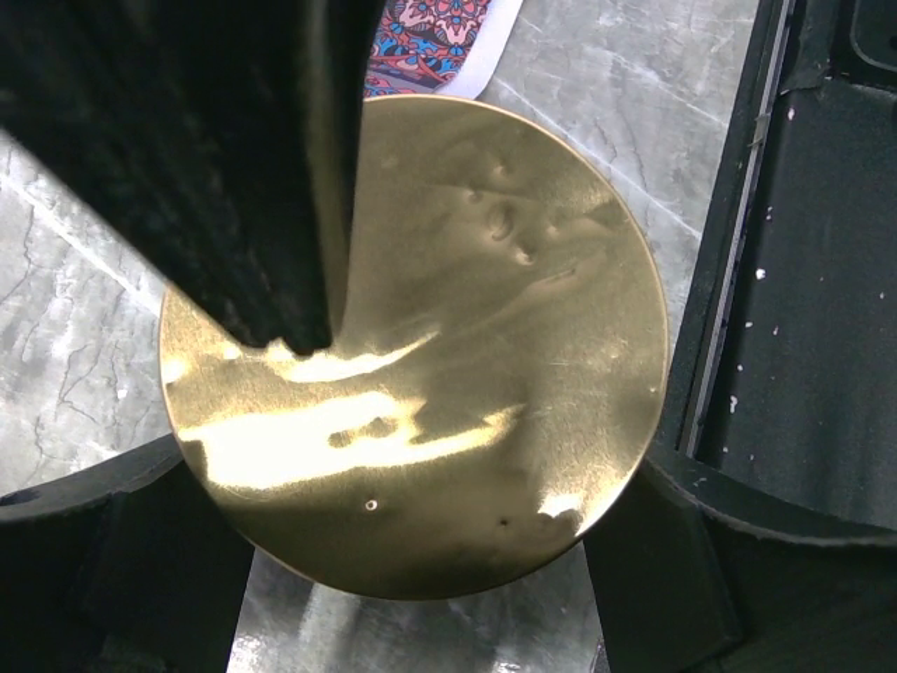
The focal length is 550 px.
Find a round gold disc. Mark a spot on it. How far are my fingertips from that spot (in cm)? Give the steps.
Where the fingertips would meet: pixel (424, 405), depth ≈ 14.9 cm
Round gold disc: pixel (425, 459), depth ≈ 8.4 cm
Forward = object depth - fingertip depth = 8.4 - 14.9 = -6.5 cm
Right of the fingertips ≈ 0.3 cm
Down from the fingertips ≈ 0.0 cm
Total distance = √(forward² + right² + down²) = √((-6.5)² + 0.3² + 0.0²) = 6.5 cm
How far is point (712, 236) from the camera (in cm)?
17.0
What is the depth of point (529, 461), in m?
0.08
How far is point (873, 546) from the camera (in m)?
0.04
